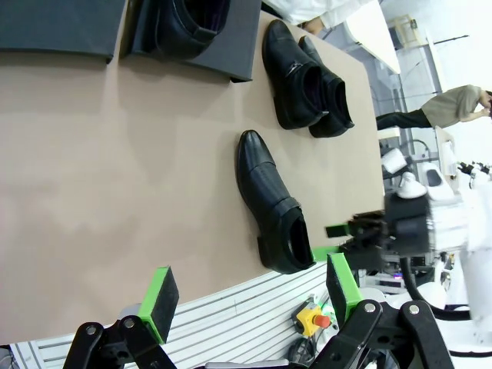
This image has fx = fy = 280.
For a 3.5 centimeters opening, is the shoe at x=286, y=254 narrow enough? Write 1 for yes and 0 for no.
0
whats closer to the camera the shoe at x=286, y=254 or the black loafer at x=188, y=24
In the comparison between the shoe at x=286, y=254 and the black loafer at x=188, y=24, the closer to the camera is the black loafer.
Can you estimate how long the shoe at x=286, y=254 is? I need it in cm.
Based on the photo, the length of the shoe at x=286, y=254 is estimated at 26.4 centimeters.
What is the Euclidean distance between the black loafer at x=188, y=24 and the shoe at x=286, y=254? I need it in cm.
The direct distance between the black loafer at x=188, y=24 and the shoe at x=286, y=254 works out to 37.8 centimeters.
